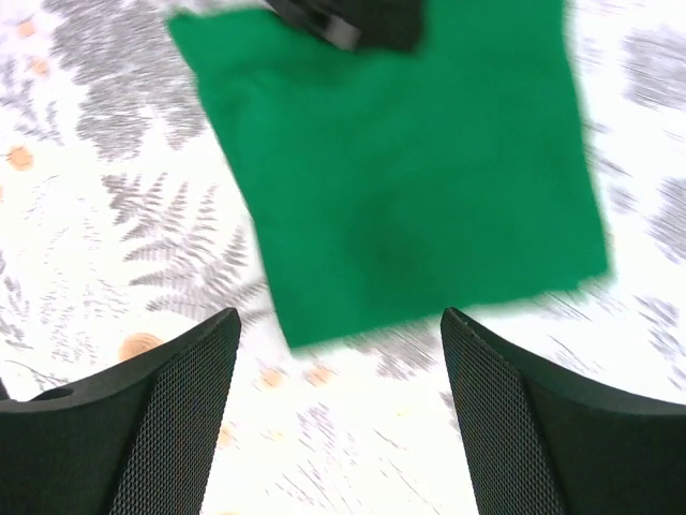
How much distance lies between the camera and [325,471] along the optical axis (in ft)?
0.98

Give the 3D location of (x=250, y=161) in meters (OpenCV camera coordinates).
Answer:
(-0.057, -0.062, 0.258)

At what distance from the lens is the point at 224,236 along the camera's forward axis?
0.968 ft

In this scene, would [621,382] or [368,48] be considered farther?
[621,382]

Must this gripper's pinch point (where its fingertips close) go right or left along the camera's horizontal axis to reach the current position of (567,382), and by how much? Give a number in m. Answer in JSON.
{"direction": "right", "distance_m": 0.046}

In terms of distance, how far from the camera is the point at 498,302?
275mm

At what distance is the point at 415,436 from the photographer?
11.40 inches

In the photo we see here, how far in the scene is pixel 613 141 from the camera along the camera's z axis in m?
0.26

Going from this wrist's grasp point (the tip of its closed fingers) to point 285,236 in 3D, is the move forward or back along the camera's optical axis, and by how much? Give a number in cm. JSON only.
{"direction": "forward", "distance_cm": 12.3}

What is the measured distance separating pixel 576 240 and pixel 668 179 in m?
0.07

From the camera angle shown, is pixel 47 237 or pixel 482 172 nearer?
pixel 482 172

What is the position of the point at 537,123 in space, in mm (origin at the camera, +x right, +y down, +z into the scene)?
(121, -86, 260)

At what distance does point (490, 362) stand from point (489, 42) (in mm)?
225

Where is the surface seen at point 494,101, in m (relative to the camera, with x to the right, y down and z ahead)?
(0.093, -0.099, 0.257)

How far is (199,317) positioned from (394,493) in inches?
7.31

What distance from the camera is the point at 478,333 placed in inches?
4.57

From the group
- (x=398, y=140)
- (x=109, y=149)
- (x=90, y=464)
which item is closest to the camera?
(x=90, y=464)

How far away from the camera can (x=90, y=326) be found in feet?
1.02

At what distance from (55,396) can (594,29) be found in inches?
12.92

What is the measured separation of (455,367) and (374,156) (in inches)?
6.14

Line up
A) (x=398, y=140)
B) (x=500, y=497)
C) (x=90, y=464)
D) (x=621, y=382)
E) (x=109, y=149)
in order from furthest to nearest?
(x=109, y=149) > (x=621, y=382) > (x=398, y=140) > (x=500, y=497) > (x=90, y=464)

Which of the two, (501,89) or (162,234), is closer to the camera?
(501,89)

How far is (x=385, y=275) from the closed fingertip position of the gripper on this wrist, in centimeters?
13.0

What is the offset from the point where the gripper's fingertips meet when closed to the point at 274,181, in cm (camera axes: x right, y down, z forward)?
(-4.1, -6.9, 11.2)

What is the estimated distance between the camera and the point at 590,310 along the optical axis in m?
0.27

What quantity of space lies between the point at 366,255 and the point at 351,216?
28 millimetres

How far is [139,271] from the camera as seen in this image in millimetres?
304
